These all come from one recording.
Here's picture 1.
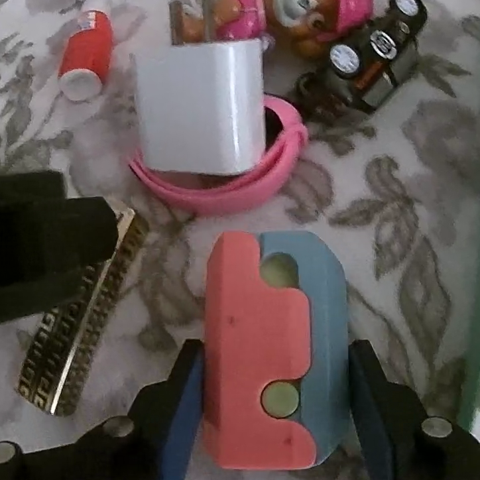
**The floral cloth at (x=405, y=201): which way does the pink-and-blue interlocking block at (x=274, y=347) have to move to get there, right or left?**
right

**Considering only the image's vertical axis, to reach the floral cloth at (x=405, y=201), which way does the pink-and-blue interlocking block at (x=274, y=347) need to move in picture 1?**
up

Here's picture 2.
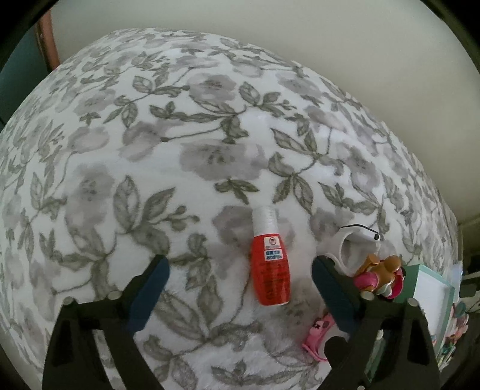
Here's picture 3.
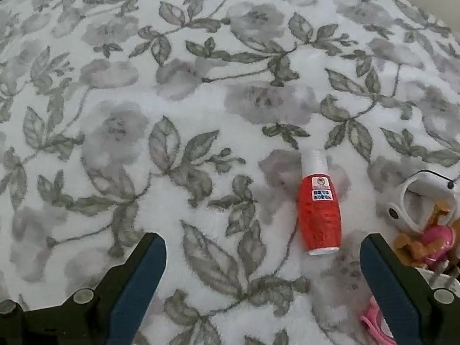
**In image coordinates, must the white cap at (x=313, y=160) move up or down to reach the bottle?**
down

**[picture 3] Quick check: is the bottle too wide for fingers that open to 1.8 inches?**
no

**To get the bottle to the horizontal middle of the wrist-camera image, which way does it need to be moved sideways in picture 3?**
left

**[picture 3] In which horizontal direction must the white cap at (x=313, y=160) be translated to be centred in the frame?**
left

